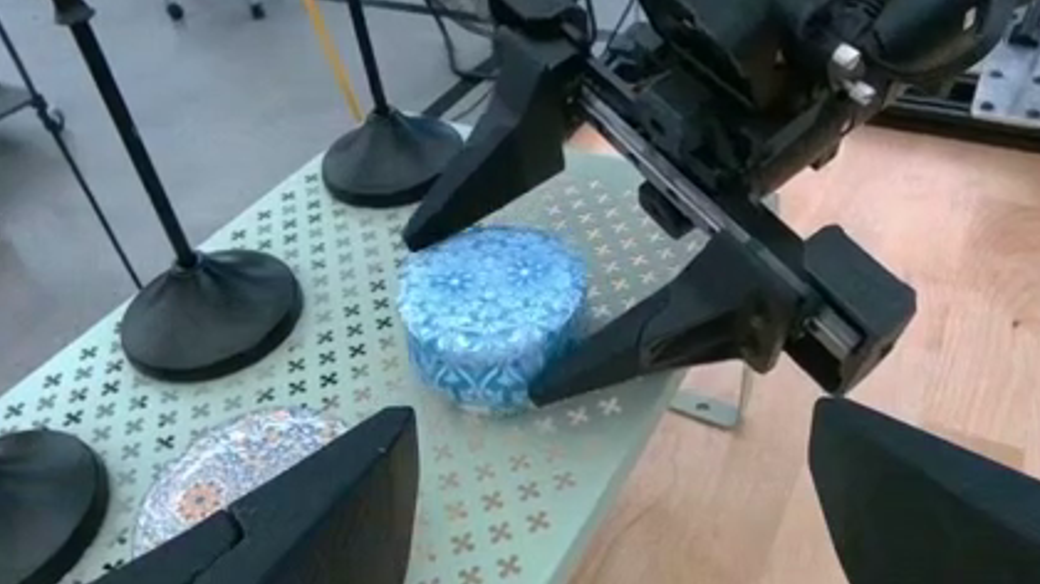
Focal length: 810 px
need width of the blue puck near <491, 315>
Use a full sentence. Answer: The physical width of the blue puck near <491, 315> comes out to 0.057 m.
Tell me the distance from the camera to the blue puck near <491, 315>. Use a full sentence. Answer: In this image, the depth of the blue puck near <491, 315> is roughly 0.245 m.
